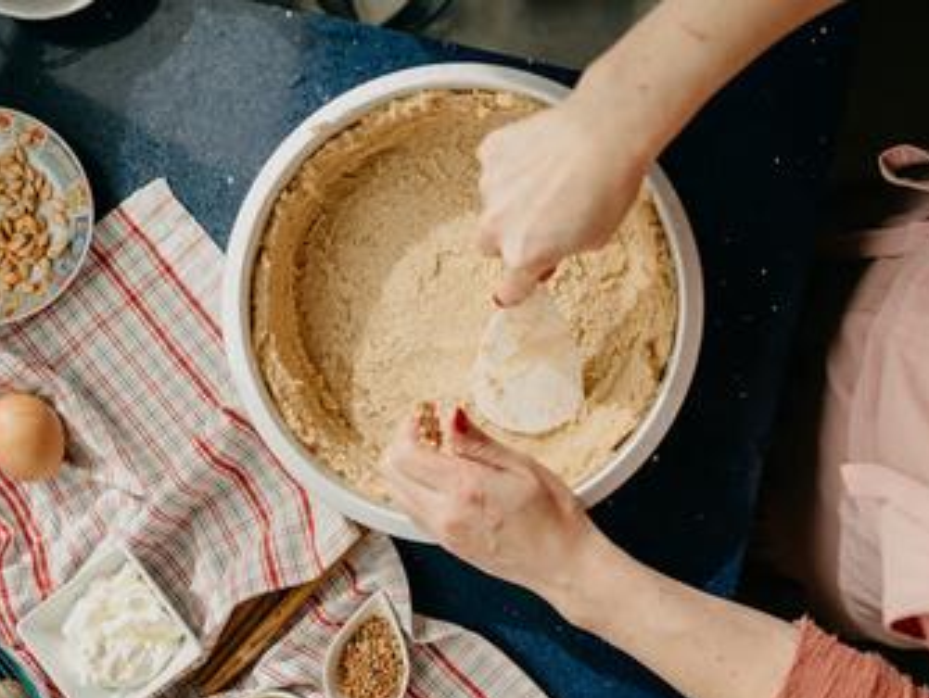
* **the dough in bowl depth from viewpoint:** 117.6 centimeters.
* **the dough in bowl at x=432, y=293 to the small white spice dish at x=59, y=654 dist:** 31.9 centimeters.
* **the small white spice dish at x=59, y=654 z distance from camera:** 117.1 centimeters.
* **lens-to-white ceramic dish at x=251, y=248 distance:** 110.5 centimeters.
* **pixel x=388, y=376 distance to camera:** 117.8 centimeters.
